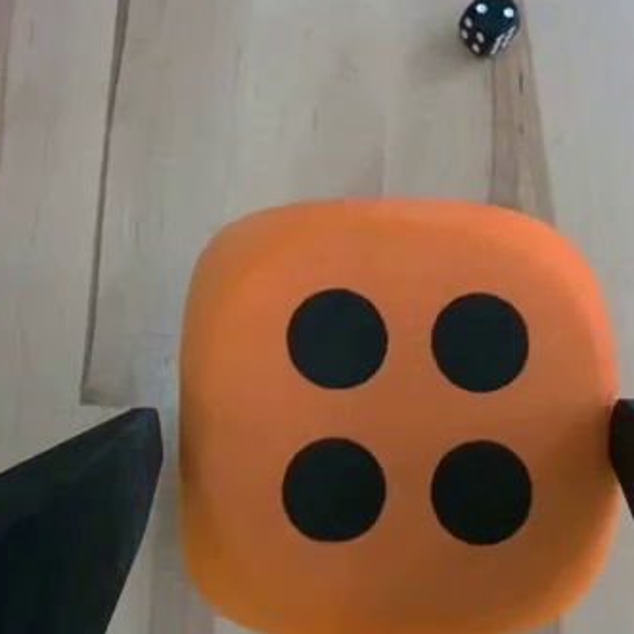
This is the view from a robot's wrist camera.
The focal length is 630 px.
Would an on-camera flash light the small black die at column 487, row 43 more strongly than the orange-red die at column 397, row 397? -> no
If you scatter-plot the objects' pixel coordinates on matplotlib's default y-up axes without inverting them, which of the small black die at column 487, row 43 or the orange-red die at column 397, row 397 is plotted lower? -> the small black die
